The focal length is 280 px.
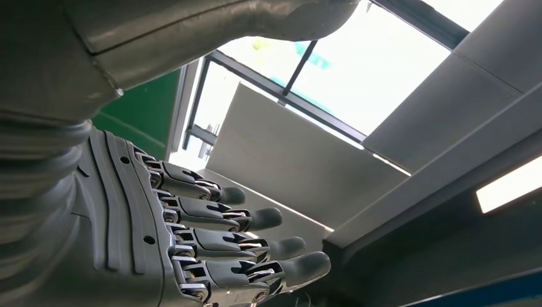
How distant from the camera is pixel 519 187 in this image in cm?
159.6

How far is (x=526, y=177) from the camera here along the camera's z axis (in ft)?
5.165

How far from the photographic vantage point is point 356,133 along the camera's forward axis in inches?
116.63
